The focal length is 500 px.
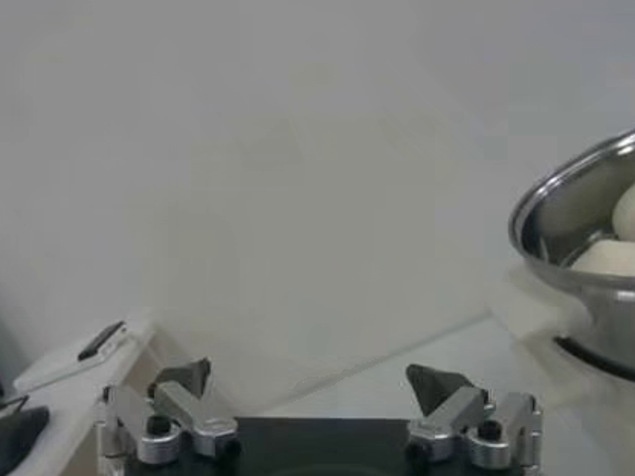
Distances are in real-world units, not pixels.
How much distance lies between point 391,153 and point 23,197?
1.702 ft

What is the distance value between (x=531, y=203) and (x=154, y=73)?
18.89 inches

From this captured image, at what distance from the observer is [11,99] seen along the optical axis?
2.160ft

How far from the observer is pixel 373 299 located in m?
0.713

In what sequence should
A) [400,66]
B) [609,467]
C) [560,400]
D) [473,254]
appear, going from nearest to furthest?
[560,400], [609,467], [400,66], [473,254]

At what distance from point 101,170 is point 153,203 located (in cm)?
8.4

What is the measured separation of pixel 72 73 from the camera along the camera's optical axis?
25.45 inches

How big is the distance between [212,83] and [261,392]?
0.453 meters

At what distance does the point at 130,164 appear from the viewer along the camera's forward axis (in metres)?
0.675

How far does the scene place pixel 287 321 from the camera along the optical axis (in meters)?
0.726

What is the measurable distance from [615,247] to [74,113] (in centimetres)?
63.8

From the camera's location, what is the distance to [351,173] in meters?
0.666

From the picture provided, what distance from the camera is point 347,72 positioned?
24.87 inches

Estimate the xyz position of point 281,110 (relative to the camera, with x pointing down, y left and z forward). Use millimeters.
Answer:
(-164, 47, 648)

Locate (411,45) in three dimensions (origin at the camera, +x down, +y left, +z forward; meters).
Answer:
(-0.234, -0.113, 0.620)

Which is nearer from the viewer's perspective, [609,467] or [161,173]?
[609,467]

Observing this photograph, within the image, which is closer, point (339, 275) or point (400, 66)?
point (400, 66)

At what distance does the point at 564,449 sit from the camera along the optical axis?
464mm

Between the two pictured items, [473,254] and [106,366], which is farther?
[473,254]

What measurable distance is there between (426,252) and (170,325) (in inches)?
15.23

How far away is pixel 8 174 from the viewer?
68.6 centimetres

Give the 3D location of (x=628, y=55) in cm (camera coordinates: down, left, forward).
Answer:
(-21.3, -36.3, 60.7)

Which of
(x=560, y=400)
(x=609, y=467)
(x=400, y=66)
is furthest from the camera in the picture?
(x=400, y=66)
